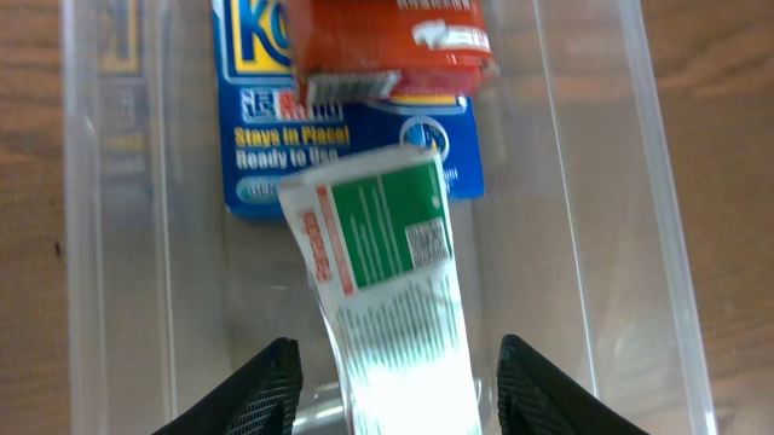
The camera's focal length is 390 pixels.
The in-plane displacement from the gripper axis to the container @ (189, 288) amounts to 81 mm left and 25 mm down.
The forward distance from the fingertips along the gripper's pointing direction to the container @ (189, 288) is 61 mm.
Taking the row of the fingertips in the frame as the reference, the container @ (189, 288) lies above it.
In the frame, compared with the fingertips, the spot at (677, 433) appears lower.
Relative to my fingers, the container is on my left.
